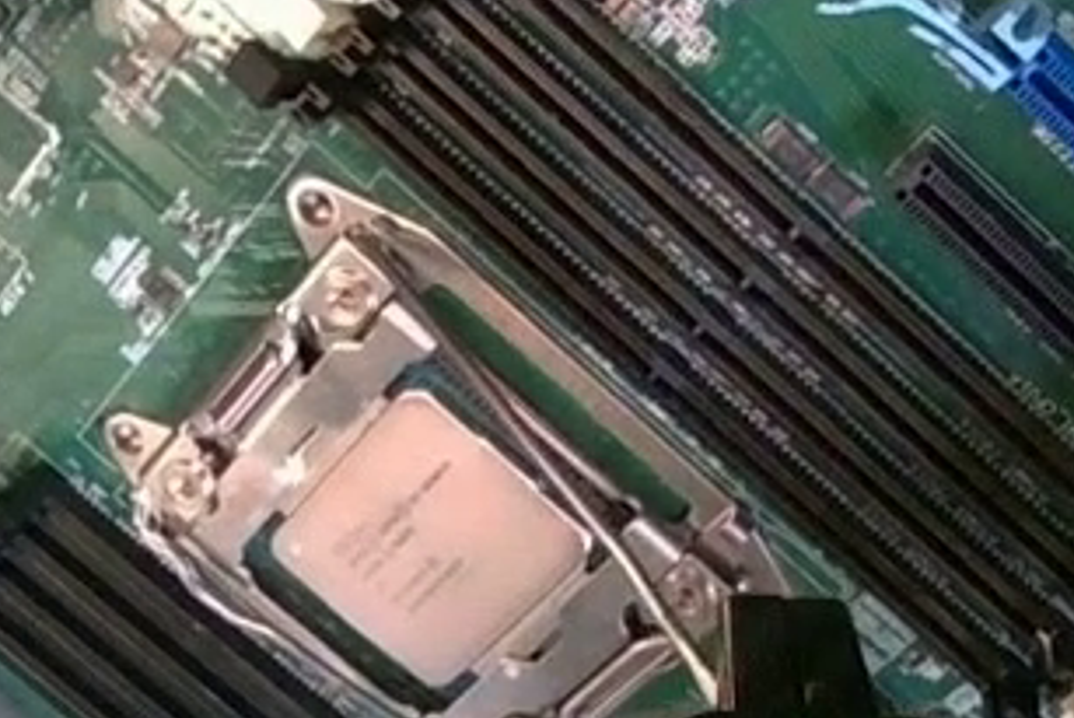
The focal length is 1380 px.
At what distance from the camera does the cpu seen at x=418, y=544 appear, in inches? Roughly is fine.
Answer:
Approx. 8 in
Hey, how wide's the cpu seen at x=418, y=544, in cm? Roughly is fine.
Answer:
Approx. 4 cm
